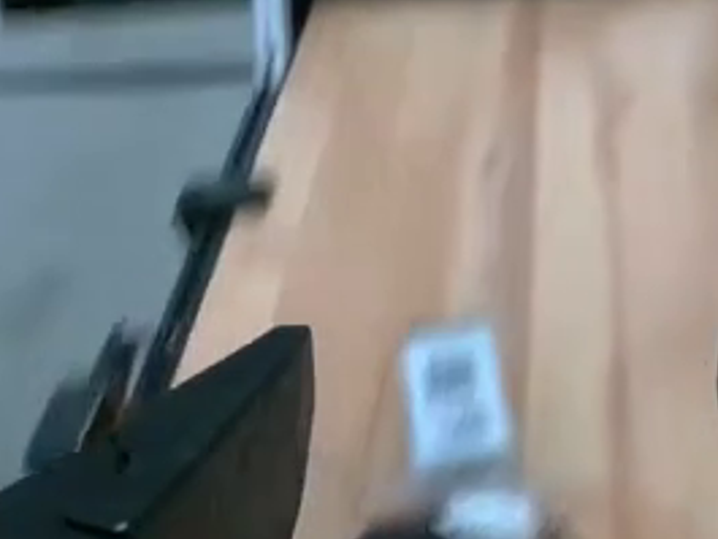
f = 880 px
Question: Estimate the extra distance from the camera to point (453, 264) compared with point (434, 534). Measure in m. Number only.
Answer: 0.218

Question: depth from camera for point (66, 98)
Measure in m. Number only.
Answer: 2.200

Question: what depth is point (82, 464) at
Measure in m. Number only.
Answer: 0.071

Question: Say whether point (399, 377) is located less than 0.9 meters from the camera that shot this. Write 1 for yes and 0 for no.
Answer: 1

